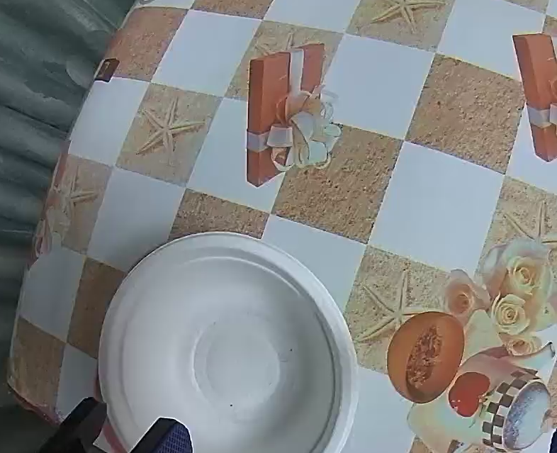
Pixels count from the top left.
dist pixel 518,400 to the white bowl located at 227,362 - 156 millimetres
depth of the table located at 437,209 - 214 millimetres
sensor-to-pixel 386,366 distance - 205 millimetres
the white bowl located at 227,362 z distance from camera - 227 millimetres
nearer of pixel 238,149 and pixel 367,332 - Pixel 367,332
